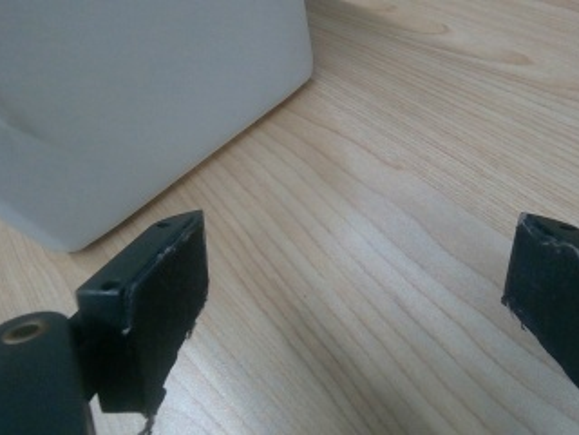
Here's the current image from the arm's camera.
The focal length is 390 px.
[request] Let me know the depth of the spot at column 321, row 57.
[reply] It's roughly 22.8cm from the lens.
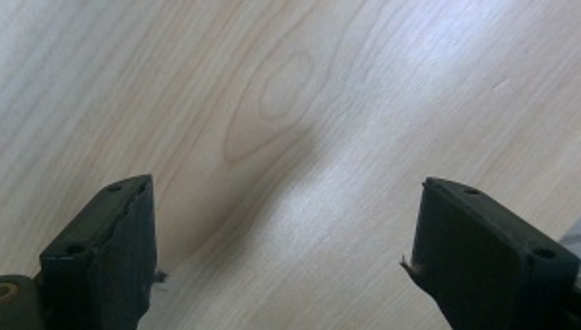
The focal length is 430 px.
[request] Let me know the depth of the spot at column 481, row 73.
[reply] It's roughly 15.8cm from the lens.
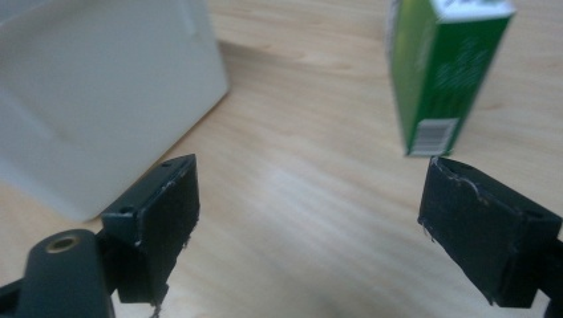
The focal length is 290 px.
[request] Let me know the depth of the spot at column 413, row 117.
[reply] It's roughly 16.6cm from the lens.
